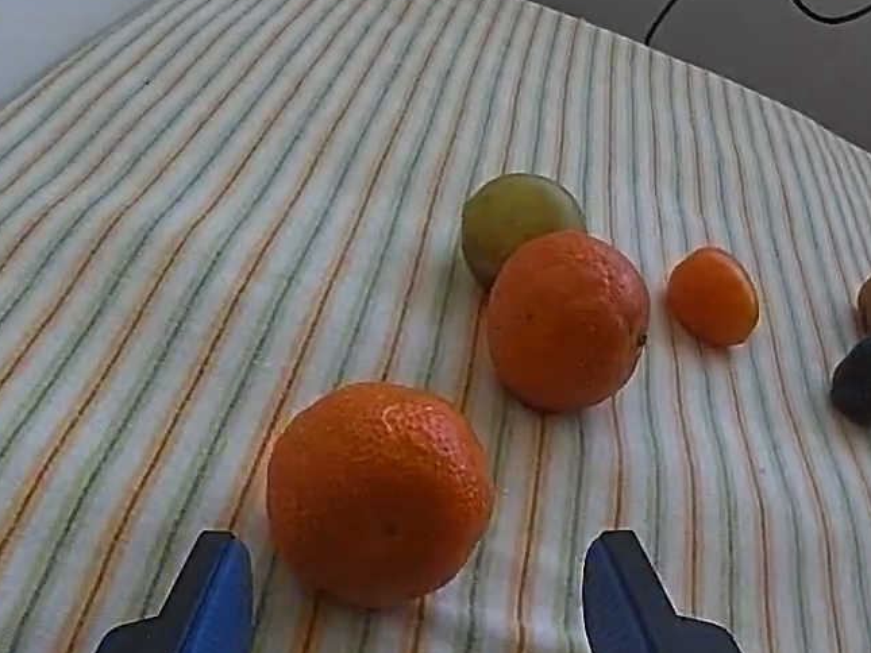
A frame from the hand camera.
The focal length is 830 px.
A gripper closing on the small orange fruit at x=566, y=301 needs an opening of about 3.4 cm.
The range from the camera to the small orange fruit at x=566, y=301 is 16.5 cm.
